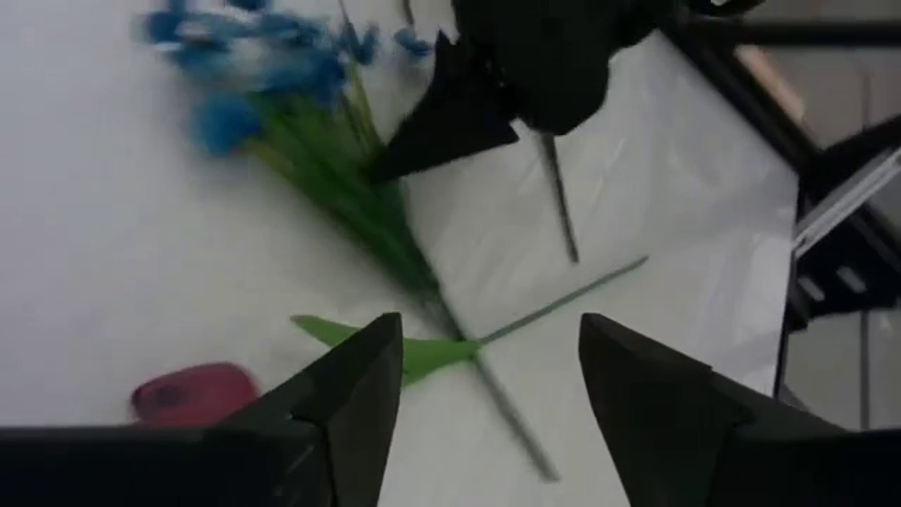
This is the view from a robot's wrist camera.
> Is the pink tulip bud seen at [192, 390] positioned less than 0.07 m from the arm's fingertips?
No.
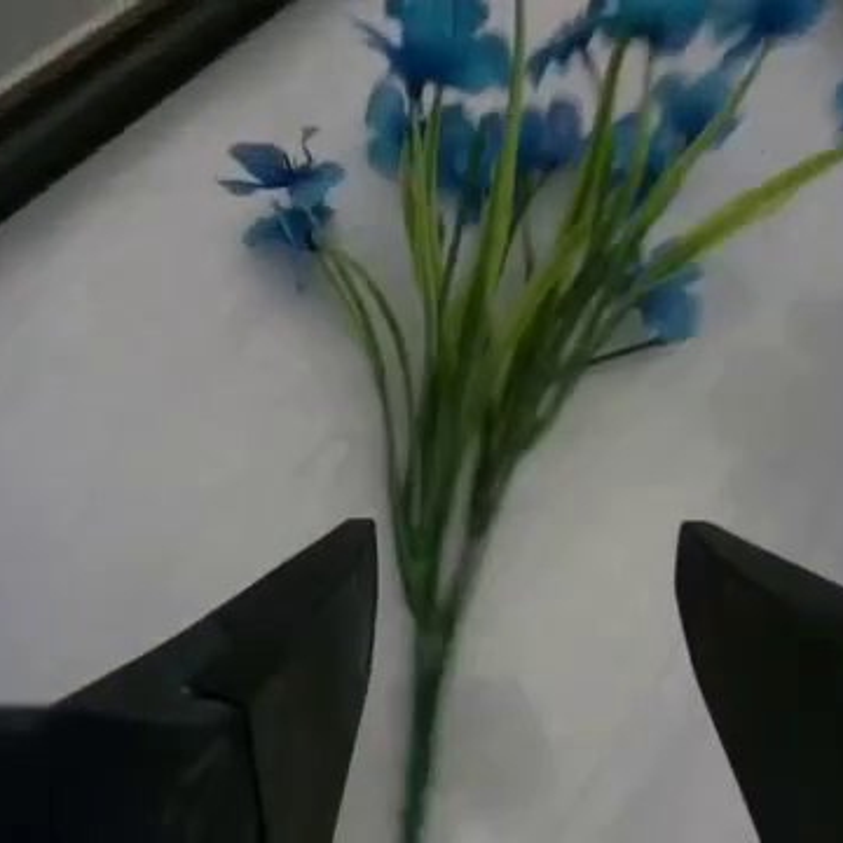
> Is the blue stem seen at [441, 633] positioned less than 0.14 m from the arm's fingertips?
Yes.
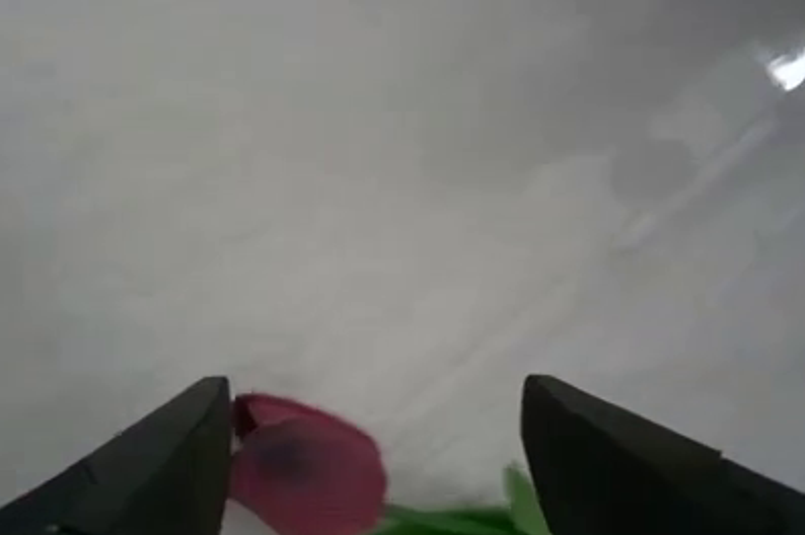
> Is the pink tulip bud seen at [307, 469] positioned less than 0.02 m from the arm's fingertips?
No.
